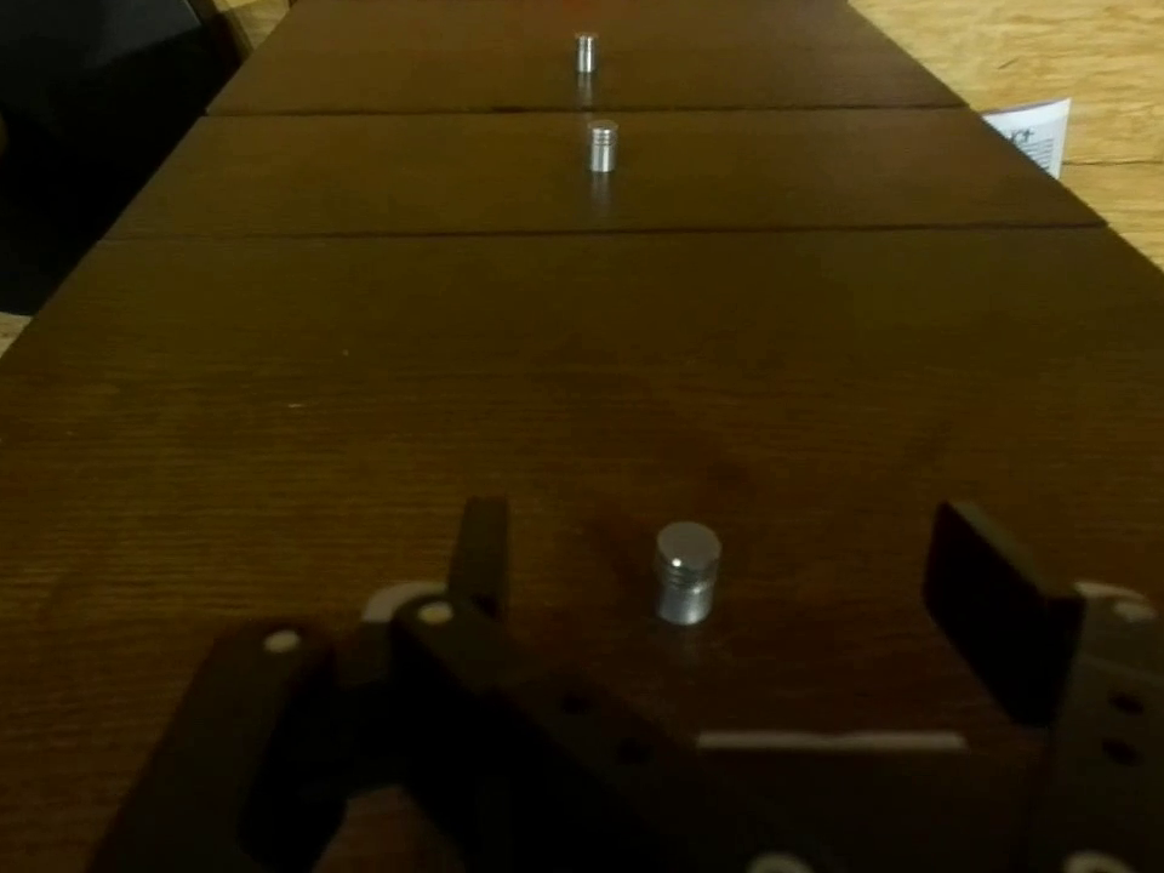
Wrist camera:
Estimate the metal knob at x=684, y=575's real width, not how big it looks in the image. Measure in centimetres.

1.1 cm

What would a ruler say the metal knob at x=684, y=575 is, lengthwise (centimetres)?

2.0 cm

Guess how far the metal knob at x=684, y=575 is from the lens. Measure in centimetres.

16.5 cm

